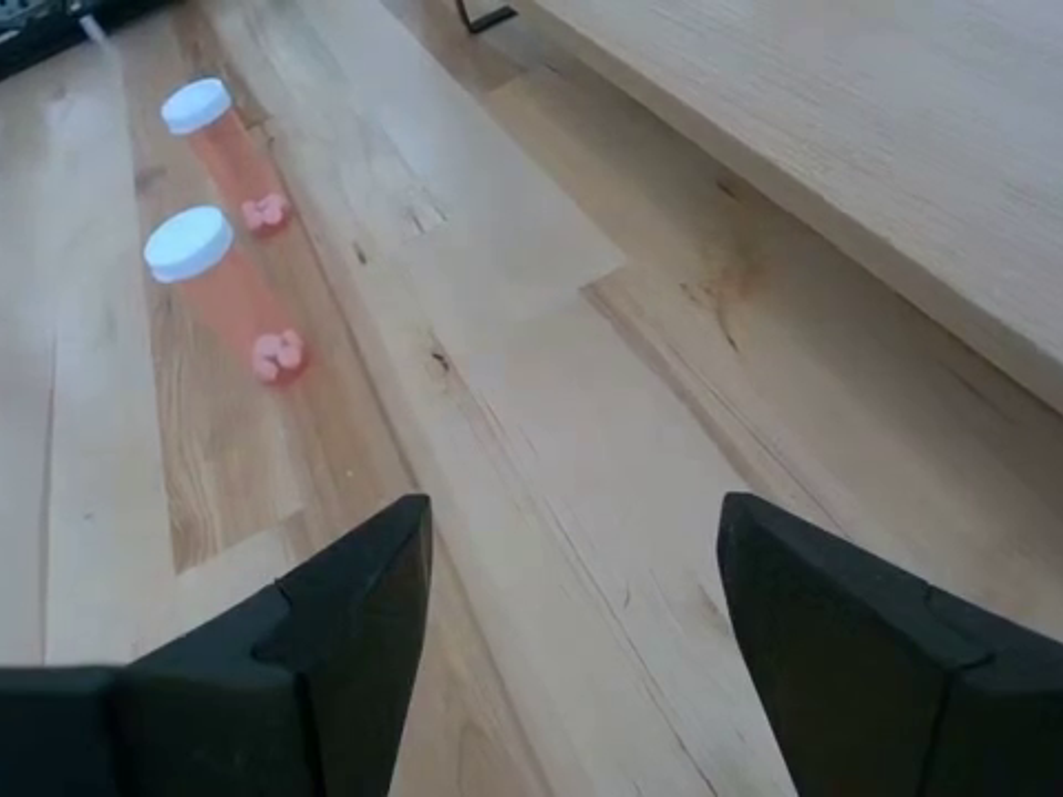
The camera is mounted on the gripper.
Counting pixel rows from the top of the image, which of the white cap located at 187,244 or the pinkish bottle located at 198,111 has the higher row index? the white cap
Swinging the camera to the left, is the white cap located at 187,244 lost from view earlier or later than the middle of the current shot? later
